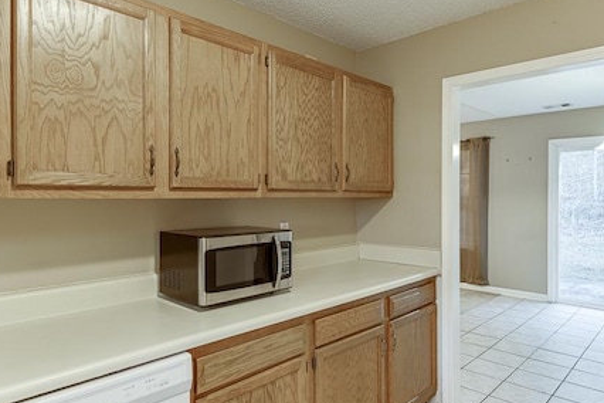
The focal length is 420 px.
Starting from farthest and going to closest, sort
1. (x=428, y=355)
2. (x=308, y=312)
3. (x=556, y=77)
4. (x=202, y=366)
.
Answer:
(x=556, y=77), (x=428, y=355), (x=308, y=312), (x=202, y=366)

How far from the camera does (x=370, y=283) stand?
2336mm

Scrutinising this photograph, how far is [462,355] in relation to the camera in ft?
12.3

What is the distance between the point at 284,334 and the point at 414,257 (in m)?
1.45

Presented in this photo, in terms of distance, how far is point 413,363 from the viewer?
258cm

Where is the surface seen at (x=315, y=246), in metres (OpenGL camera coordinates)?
(0.09, -0.32, -2.96)

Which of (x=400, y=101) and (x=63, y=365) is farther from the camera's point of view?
(x=400, y=101)

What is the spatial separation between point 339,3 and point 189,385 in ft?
7.20

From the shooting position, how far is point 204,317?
1.68 metres

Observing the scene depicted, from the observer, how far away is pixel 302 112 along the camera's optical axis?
235 cm

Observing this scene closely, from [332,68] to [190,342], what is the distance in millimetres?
1785

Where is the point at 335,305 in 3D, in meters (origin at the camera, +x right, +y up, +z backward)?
(0.16, -0.50, -2.03)

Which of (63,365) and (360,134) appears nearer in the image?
(63,365)

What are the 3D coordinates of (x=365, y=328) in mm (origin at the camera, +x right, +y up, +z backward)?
(325, -664, -2205)

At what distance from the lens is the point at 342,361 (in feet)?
6.83

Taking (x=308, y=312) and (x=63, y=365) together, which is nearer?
(x=63, y=365)

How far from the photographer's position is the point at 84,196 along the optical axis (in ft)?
4.93

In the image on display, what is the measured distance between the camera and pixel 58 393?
1112 millimetres

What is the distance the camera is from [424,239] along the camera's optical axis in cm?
291

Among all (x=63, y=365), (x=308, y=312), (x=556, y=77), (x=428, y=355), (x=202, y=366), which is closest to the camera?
(x=63, y=365)

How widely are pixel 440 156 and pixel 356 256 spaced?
38.0 inches

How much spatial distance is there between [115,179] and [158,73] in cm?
48

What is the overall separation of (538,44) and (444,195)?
999mm
